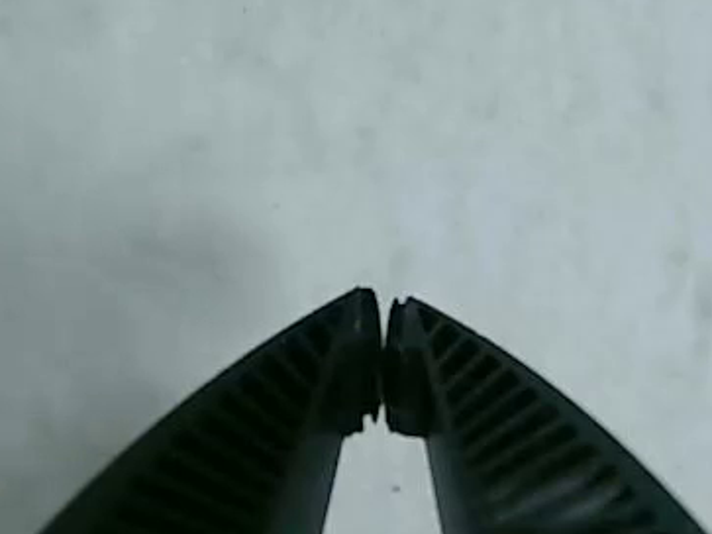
Determine the distance from the bare white table located at [628, 50] to the spot at pixel [238, 505].
Answer: The actual distance between the bare white table located at [628, 50] and the spot at pixel [238, 505] is close to 139 mm.
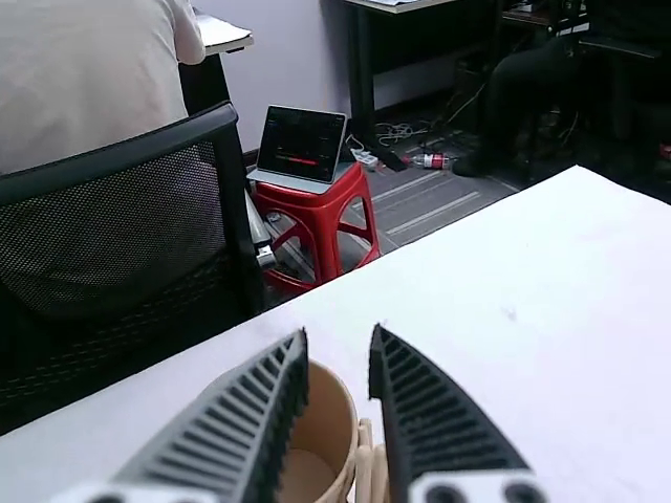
Determine the distance from the spot at pixel [364, 57] to the spot at pixel [102, 223].
Answer: The actual distance between the spot at pixel [364, 57] and the spot at pixel [102, 223] is close to 1706 mm.
